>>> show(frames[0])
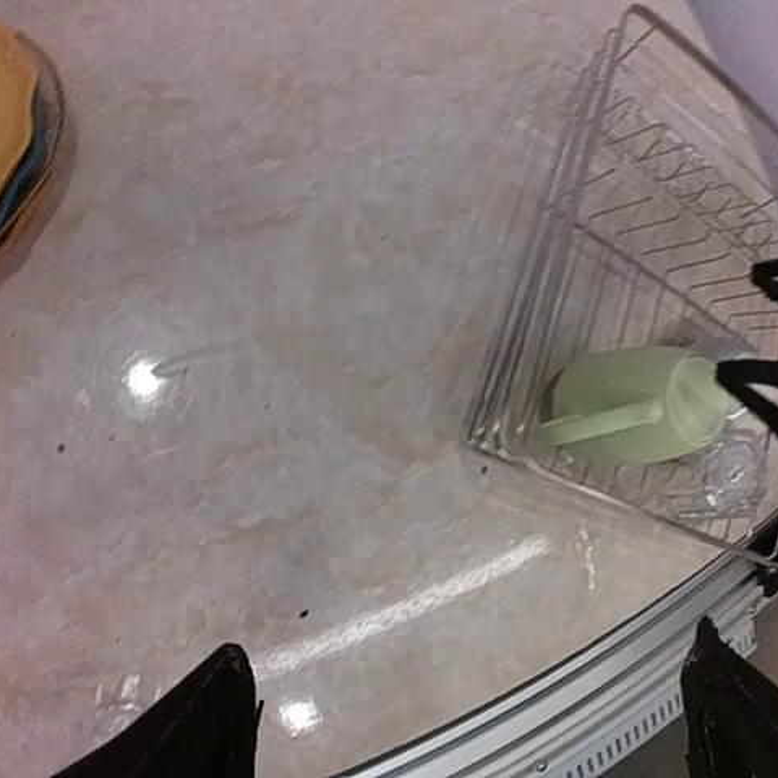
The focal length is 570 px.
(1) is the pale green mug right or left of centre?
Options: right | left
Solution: right
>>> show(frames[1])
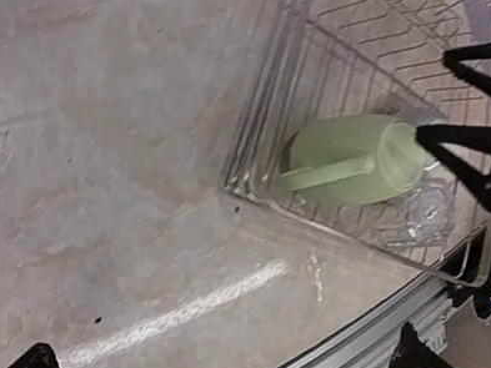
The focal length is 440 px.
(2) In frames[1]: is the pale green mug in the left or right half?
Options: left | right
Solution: right
